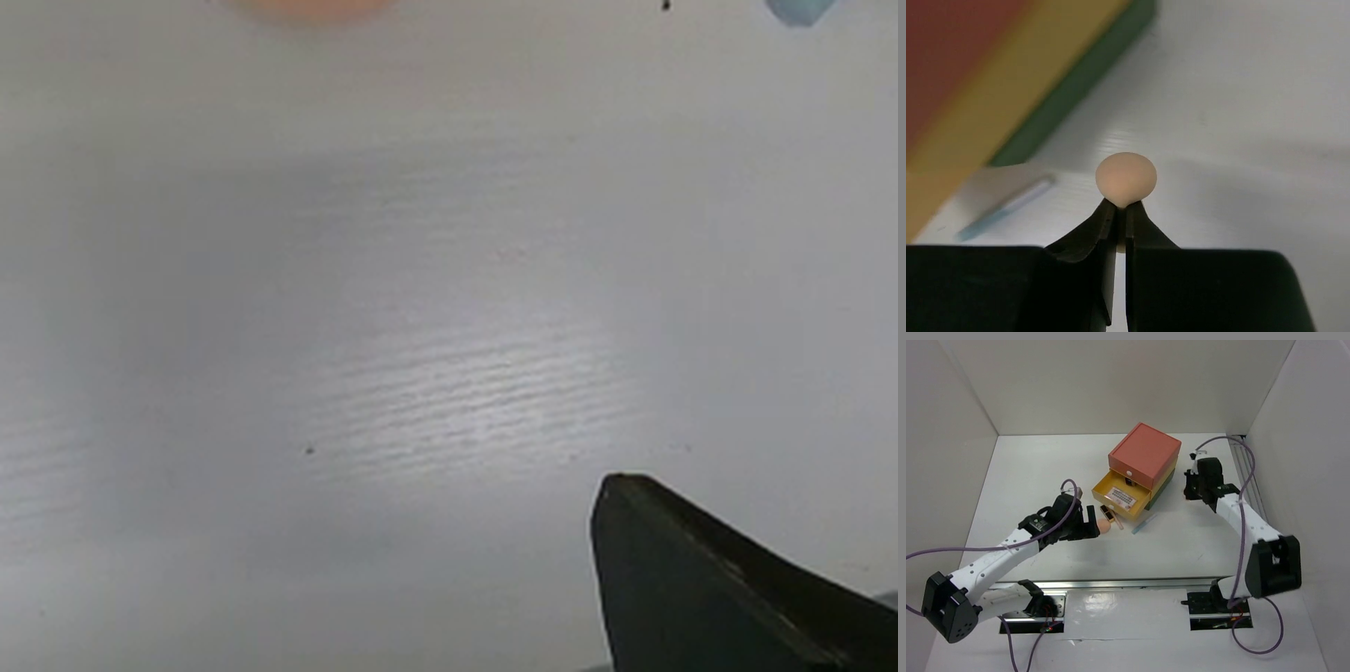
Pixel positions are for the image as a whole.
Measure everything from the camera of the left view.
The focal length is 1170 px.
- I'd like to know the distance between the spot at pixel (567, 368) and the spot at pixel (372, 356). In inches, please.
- around 2.0 in
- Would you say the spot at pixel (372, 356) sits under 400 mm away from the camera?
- yes
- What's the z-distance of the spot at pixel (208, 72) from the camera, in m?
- around 0.234 m
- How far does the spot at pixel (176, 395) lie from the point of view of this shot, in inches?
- around 9.8 in
